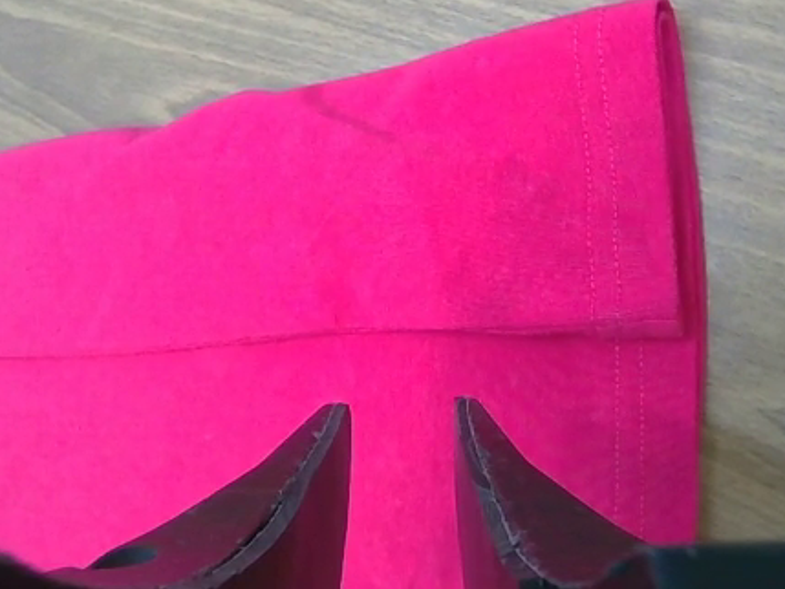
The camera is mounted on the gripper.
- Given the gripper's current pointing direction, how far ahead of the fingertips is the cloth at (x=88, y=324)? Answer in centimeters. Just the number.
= 11.4
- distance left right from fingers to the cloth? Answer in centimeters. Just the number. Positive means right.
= -13.6
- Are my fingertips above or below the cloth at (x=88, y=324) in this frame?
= below
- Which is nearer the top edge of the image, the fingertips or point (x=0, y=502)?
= the fingertips
